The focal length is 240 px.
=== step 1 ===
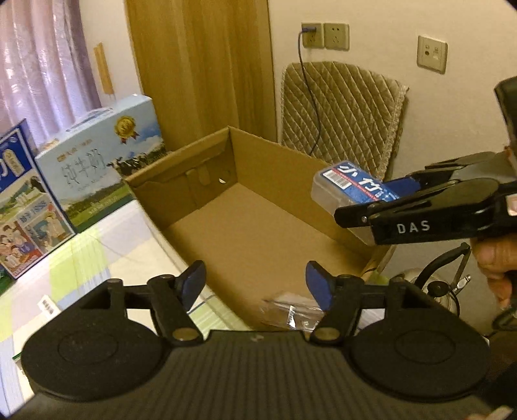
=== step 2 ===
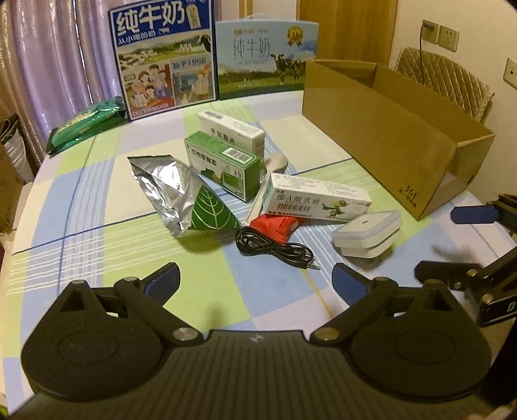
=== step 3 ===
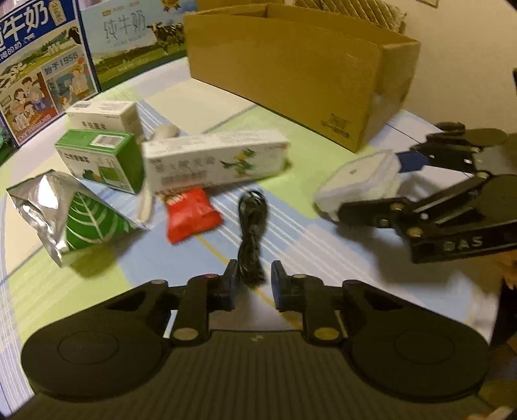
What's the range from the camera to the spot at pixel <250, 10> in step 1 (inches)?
23.9 inches
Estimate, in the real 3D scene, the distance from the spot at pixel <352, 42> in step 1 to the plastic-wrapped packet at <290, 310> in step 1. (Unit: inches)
27.9 inches
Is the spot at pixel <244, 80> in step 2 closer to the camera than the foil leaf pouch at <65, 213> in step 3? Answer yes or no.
no
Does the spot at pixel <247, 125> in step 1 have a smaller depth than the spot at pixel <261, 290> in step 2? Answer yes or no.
no
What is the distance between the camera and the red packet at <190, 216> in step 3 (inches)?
7.3 inches
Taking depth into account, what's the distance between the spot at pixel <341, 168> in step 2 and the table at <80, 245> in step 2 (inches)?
15.8 inches
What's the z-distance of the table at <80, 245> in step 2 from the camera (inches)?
10.0 inches
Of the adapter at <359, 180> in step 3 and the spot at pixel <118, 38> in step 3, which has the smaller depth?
the adapter at <359, 180> in step 3
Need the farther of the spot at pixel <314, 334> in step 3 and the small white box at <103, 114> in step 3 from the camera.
the small white box at <103, 114> in step 3
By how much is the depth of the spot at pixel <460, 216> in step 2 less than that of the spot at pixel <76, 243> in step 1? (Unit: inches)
8.9 inches
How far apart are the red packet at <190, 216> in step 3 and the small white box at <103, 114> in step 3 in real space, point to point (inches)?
5.8 inches
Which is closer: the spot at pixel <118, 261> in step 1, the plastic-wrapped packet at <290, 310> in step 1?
the plastic-wrapped packet at <290, 310> in step 1
